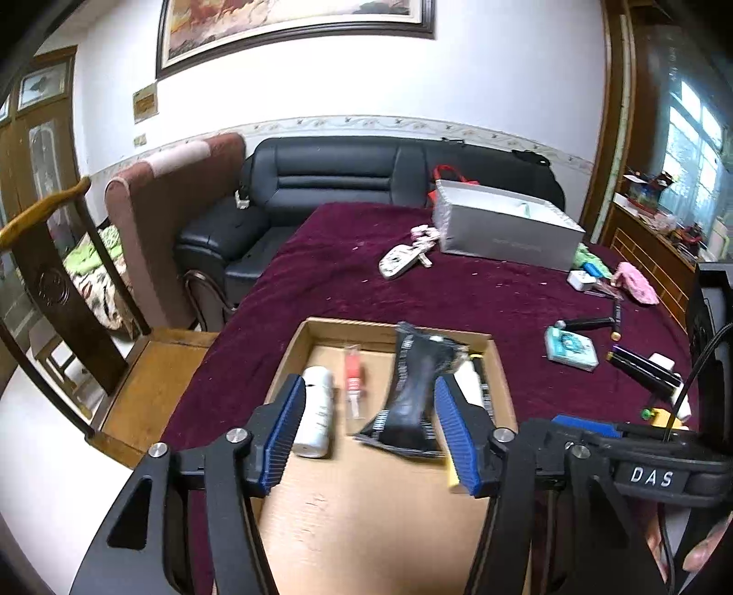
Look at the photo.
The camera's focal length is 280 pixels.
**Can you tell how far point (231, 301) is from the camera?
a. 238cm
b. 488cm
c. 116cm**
c

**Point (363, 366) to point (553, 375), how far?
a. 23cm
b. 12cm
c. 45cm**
a

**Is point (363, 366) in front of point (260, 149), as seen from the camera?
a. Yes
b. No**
a

